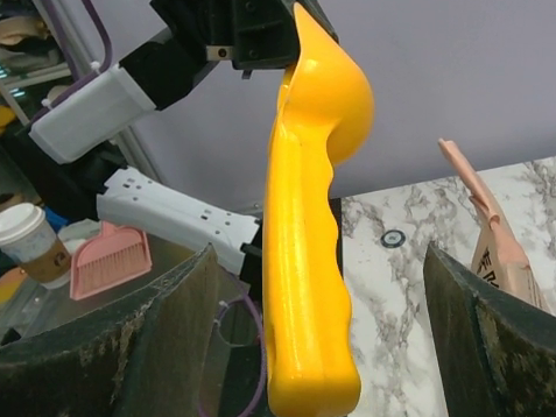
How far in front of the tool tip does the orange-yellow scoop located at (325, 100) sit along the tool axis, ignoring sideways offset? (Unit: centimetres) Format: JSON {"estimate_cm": 7.2}
